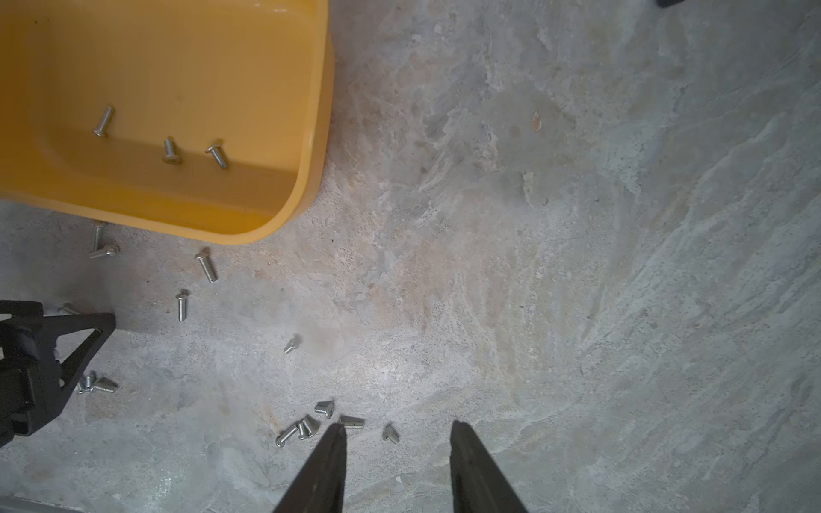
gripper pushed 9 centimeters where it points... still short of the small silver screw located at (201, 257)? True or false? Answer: True
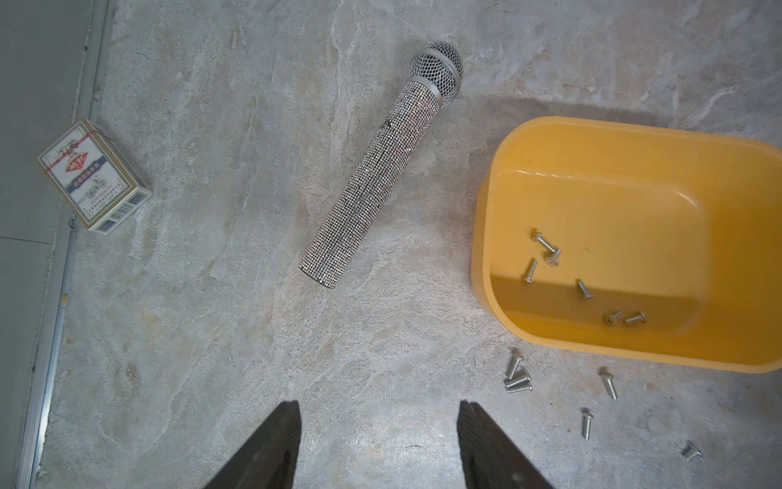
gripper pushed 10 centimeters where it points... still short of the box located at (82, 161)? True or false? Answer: True
